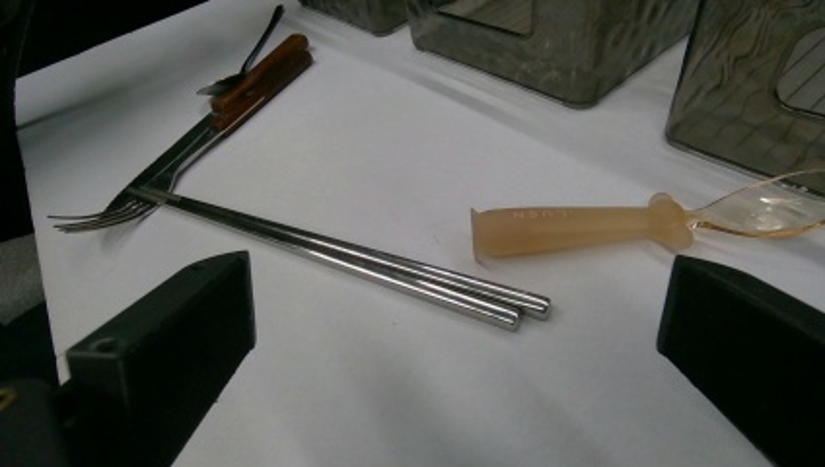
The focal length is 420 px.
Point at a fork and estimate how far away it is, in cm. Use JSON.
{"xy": [286, 61], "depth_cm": 31.0}
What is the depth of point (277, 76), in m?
0.302
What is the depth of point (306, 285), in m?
0.180
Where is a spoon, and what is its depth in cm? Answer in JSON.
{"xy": [775, 209], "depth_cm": 15.9}
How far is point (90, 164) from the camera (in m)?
0.291
